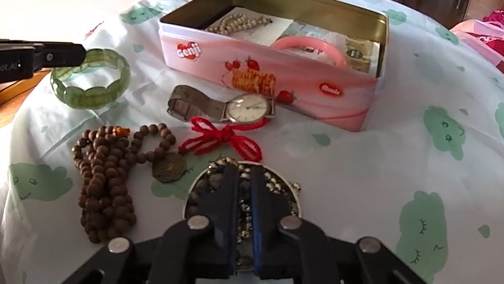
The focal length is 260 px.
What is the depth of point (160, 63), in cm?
24.4
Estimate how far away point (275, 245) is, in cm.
6.5
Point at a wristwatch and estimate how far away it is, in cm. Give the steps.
Location: (187, 102)
Edge pixels: (168, 101), (274, 113)
Span in pixels = √((274 - 168)² + (113 - 101)²) = 107 px
Real span ≈ 7.7 cm
Depth = focal length × real span / span in pixels = 260 × 7.7 / 107 = 18.7 cm
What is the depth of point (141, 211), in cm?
13.5
